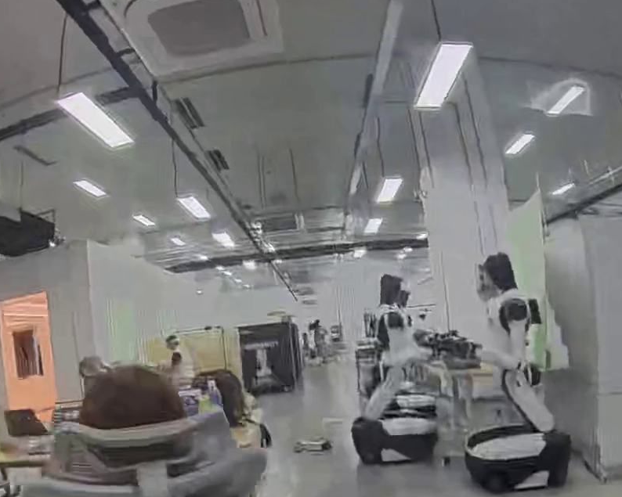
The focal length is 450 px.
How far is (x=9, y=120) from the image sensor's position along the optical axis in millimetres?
5059

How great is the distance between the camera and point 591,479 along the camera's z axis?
2.36 metres

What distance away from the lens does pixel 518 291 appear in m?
2.69

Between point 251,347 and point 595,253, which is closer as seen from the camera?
point 595,253

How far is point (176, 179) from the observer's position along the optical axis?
7.09 meters

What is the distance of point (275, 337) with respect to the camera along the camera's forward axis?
6953 millimetres

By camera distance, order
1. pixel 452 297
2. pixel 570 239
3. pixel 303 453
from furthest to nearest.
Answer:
pixel 452 297 → pixel 303 453 → pixel 570 239

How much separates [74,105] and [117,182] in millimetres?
3613

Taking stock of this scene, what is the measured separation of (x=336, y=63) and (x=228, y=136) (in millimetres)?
2159

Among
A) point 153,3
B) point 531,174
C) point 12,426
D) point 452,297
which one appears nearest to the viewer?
point 12,426

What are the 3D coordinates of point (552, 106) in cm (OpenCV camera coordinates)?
(372.0, -247.1, 636.7)

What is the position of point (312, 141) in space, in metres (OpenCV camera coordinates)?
(0.045, -1.788, 7.378)

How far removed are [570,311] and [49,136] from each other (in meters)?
6.68

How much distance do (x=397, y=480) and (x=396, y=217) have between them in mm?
5132

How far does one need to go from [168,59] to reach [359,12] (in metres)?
2.73

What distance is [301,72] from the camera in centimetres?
596.7

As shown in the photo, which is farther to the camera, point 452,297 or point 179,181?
point 179,181

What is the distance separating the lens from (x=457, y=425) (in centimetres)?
344.4

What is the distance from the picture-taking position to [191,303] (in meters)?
7.36

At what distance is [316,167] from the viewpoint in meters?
7.78

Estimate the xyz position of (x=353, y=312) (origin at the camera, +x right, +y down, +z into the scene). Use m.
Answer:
(0.679, 1.002, 7.025)

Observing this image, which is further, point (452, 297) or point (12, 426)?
point (452, 297)

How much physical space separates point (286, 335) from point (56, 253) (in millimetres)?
3760
